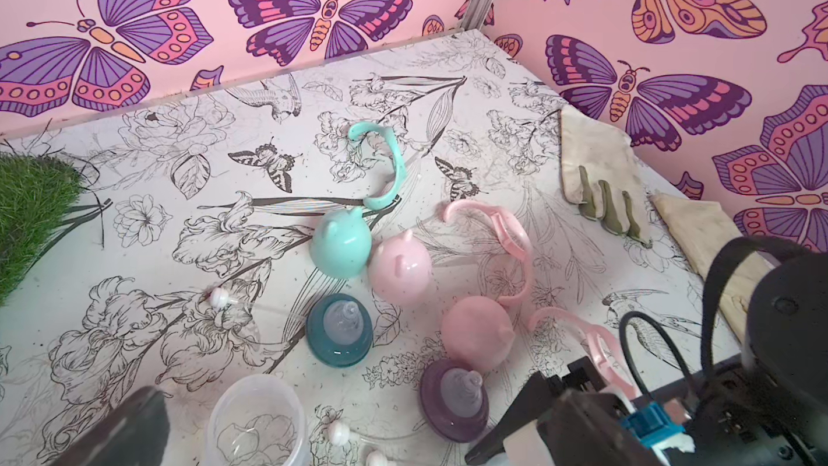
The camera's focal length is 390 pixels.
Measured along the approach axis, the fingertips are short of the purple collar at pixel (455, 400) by 17.0 centimeters.
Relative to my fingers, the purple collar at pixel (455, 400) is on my right.
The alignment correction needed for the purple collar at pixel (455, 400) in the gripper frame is 8.5 centimeters to the right and 22.7 centimeters down.
